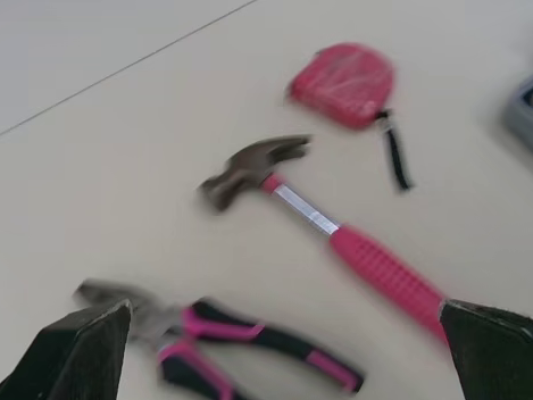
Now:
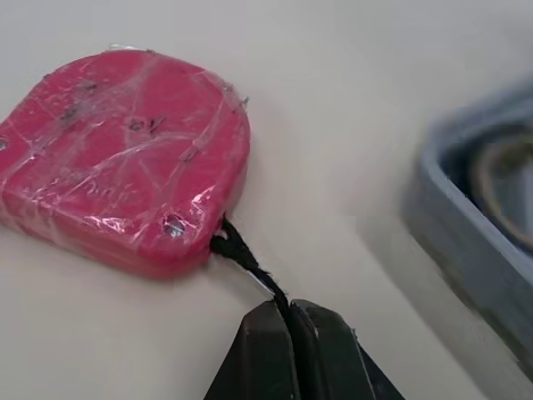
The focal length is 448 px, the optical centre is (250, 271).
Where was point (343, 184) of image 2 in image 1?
[477, 113]
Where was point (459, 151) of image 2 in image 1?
[525, 94]
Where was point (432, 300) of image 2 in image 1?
[520, 152]
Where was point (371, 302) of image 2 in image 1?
[498, 155]
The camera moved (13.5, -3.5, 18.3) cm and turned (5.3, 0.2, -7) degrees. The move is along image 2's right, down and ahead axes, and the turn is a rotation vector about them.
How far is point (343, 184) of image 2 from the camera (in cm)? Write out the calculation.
In image 1: (477, 113)
Lens distortion: small
Corrected for the turn = (477, 113) rotated by (-5.3, -0.2, 7) degrees = (484, 186)
Shift in x = 484 − 343 = 141 px
Pixels from centre = 484 − 250 = 234 px
Depth = (focal length × move right − pixels from centre × move ahead) ÷ shift = (448 × 13.5 − 234 × 18.3) ÷ 141 = (6048 − 4282.2) ÷ 141 = 1765.8 ÷ 141 = 12.5 cm
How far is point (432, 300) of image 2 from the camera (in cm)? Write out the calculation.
In image 1: (520, 152)
Lens distortion: small
Corrected for the turn = (520, 152) rotated by (-5.3, -0.2, 7) degrees = (523, 228)
Shift in x = 523 − 432 = 91 px
Pixels from centre = 523 − 250 = 273 px
Depth = (focal length × move right − pixels from centre × move ahead) ÷ shift = (448 × 13.5 − 273 × 18.3) ÷ 91 = (6048 − 4995.9) ÷ 91 = 1052.1 ÷ 91 = 11.6 cm
